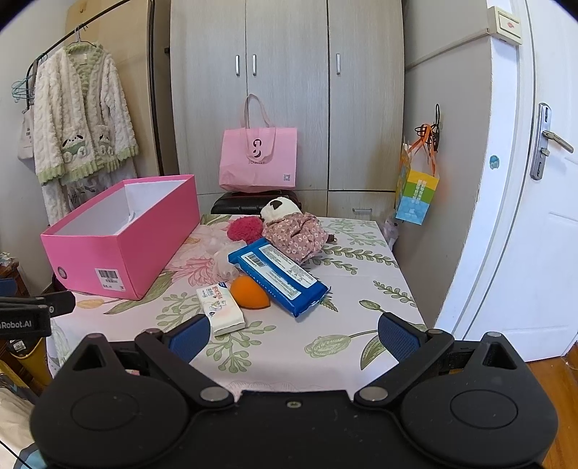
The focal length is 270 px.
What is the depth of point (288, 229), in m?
0.394
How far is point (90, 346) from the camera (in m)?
0.066
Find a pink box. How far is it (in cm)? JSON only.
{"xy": [113, 246], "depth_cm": 29.9}
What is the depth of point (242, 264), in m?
0.353
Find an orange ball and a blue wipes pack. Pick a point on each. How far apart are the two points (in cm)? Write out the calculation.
Orange ball: pixel (245, 290), depth ≈ 34.2 cm
Blue wipes pack: pixel (292, 287), depth ≈ 34.8 cm
Difference in the image plane ≈ 5.9 cm
Depth difference = 34.8 − 34.2 = 0.6 cm
Total distance = √(difference in the image plane² + depth difference²) = √(5.9² + 0.6²) = 5.9 cm
